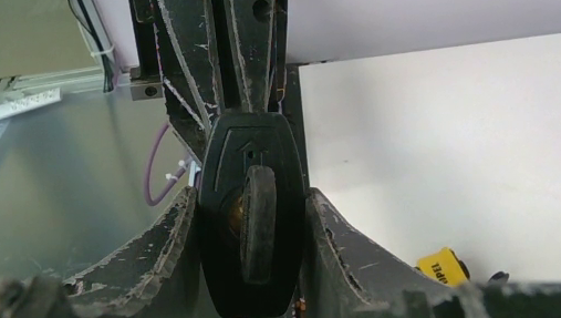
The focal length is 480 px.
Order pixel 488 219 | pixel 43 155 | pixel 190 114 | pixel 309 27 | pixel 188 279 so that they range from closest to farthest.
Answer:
pixel 188 279 < pixel 190 114 < pixel 488 219 < pixel 43 155 < pixel 309 27

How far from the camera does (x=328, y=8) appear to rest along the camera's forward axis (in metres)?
0.791

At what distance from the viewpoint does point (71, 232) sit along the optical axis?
0.589 meters

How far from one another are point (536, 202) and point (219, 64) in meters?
0.473

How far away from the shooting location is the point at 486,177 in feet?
1.879

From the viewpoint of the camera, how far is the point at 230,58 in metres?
0.187

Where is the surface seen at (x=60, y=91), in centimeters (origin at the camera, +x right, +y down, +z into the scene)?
(-38.4, -11.8, 80.6)

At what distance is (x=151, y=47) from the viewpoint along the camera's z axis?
218 mm

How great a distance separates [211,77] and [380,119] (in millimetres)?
517

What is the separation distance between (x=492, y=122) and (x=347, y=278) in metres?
0.619

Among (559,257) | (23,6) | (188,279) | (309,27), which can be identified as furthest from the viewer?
(23,6)

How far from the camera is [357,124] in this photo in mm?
668

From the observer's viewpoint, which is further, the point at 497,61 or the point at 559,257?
the point at 497,61

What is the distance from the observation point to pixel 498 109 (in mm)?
652

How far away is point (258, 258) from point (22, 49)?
106.4 centimetres

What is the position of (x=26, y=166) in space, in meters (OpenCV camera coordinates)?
(-0.380, 0.011, 0.691)

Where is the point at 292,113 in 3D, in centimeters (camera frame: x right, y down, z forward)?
(1.7, -6.7, 70.3)

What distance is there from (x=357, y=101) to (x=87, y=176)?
1.318 feet

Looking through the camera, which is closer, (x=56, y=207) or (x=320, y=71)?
(x=56, y=207)

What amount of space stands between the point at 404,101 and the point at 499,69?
6.13 inches

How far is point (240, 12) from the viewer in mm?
181

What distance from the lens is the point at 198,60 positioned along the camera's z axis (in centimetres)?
17.9

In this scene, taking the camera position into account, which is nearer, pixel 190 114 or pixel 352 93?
pixel 190 114
